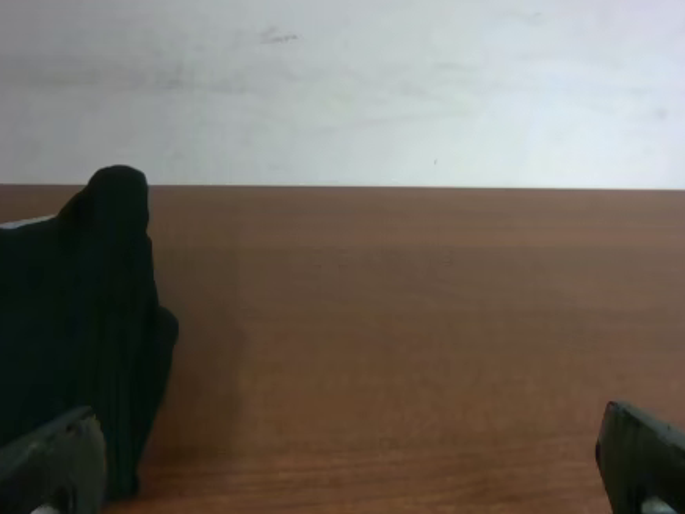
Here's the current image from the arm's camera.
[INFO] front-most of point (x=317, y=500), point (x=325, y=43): point (x=317, y=500)
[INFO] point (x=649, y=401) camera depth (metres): 0.33
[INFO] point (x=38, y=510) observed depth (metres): 0.08
